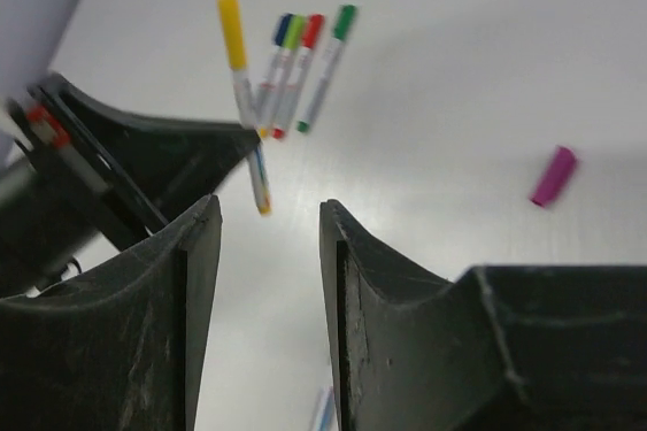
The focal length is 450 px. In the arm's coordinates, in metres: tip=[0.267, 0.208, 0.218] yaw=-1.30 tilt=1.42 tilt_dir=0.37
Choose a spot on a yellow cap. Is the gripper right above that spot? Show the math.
Yellow cap: pixel (229, 12)
Spot straight below the gripper: (439, 307)
Error right in the picture: about -0.050 m
Error up in the picture: about 0.135 m
Picture right, in the arm's axes = (cos(yaw), sin(yaw)) = (cos(-1.30), sin(-1.30)) = (0.267, -0.964)
Picture up, in the arm's axes = (-sin(yaw), cos(yaw)) = (0.964, 0.267)
Move = error right * picture right + error up * picture up = -0.050 * (0.267, -0.964) + 0.135 * (0.964, 0.267) = (0.117, 0.084) m
New position = tip + move = (0.267, 0.208) + (0.117, 0.084) = (0.384, 0.292) m
Distance to move = sqrt(0.117^2 + 0.084^2) = 0.144 m
Lined up (within 0.02 m)? 0.144 >= 0.02, so no
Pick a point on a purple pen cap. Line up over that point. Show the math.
Purple pen cap: pixel (563, 162)
Spot straight below the gripper: (439, 307)
Error right in the picture: about 0.097 m
Error up in the picture: about 0.082 m
Picture right, in the arm's axes = (cos(yaw), sin(yaw)) = (cos(-1.30), sin(-1.30)) = (0.267, -0.964)
Picture up, in the arm's axes = (-sin(yaw), cos(yaw)) = (0.964, 0.267)
Move = error right * picture right + error up * picture up = 0.097 * (0.267, -0.964) + 0.082 * (0.964, 0.267) = (0.105, -0.072) m
New position = tip + move = (0.267, 0.208) + (0.105, -0.072) = (0.372, 0.136) m
Distance to move = sqrt(0.105^2 + (-0.072)^2) = 0.127 m
Already lined up (within 0.02 m)? 0.127 >= 0.02, so no
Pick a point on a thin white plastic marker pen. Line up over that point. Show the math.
Thin white plastic marker pen: pixel (344, 21)
Spot straight below the gripper: (439, 307)
Error right in the picture: about -0.047 m
Error up in the picture: about 0.275 m
Picture right, in the arm's axes = (cos(yaw), sin(yaw)) = (cos(-1.30), sin(-1.30)) = (0.267, -0.964)
Picture up, in the arm's axes = (-sin(yaw), cos(yaw)) = (0.964, 0.267)
Move = error right * picture right + error up * picture up = -0.047 * (0.267, -0.964) + 0.275 * (0.964, 0.267) = (0.253, 0.119) m
New position = tip + move = (0.267, 0.208) + (0.253, 0.119) = (0.520, 0.327) m
Distance to move = sqrt(0.253^2 + 0.119^2) = 0.280 m
Already lined up (within 0.02 m)? 0.280 >= 0.02, so no
